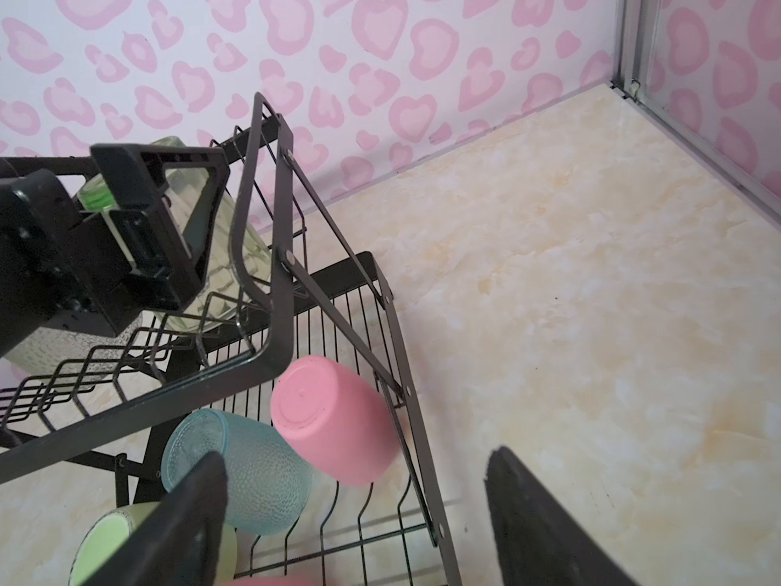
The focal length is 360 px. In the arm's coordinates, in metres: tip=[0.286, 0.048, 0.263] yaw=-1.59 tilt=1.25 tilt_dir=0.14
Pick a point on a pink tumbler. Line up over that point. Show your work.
Pink tumbler: at (328, 409)
Where the gripper would land: (500, 563)
Error right in the image ≈ -0.075 m
Error up in the image ≈ 0.074 m
Image right, in the arm's axes = (cos(yaw), sin(yaw)) = (cos(-1.59), sin(-1.59)) = (-0.019, -1.000)
Image up, in the arm's axes = (-sin(yaw), cos(yaw)) = (1.000, -0.019)
Move = error right * image right + error up * image up = -0.075 * (-0.019, -1.000) + 0.074 * (1.000, -0.019) = (0.075, 0.074) m
Goal = tip + move = (0.286, 0.048) + (0.075, 0.074) = (0.361, 0.122) m
Length of the move = sqrt(0.075^2 + 0.074^2) = 0.105 m
Lined up to begin with (within 0.02 m)? 0.105 >= 0.02, so no
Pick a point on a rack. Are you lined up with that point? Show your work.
Rack: at (371, 535)
Where the gripper would land: (500, 563)
Error right in the image ≈ -0.092 m
Error up in the image ≈ 0.019 m
Image right, in the arm's axes = (cos(yaw), sin(yaw)) = (cos(-1.59), sin(-1.59)) = (-0.019, -1.000)
Image up, in the arm's axes = (-sin(yaw), cos(yaw)) = (1.000, -0.019)
Move = error right * image right + error up * image up = -0.092 * (-0.019, -1.000) + 0.019 * (1.000, -0.019) = (0.021, 0.092) m
Goal = tip + move = (0.286, 0.048) + (0.021, 0.092) = (0.307, 0.140) m
Length of the move = sqrt(0.021^2 + 0.092^2) = 0.094 m
Lined up (within 0.02 m)? 0.094 >= 0.02, so no
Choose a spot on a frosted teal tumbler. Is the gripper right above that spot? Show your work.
Frosted teal tumbler: at (267, 472)
Where the gripper would land: (500, 563)
Error right in the image ≈ -0.150 m
Error up in the image ≈ 0.053 m
Image right, in the arm's axes = (cos(yaw), sin(yaw)) = (cos(-1.59), sin(-1.59)) = (-0.019, -1.000)
Image up, in the arm's axes = (-sin(yaw), cos(yaw)) = (1.000, -0.019)
Move = error right * image right + error up * image up = -0.150 * (-0.019, -1.000) + 0.053 * (1.000, -0.019) = (0.056, 0.149) m
Goal = tip + move = (0.286, 0.048) + (0.056, 0.149) = (0.342, 0.197) m
Length of the move = sqrt(0.056^2 + 0.149^2) = 0.159 m
Lined up (within 0.02 m)? 0.159 >= 0.02, so no
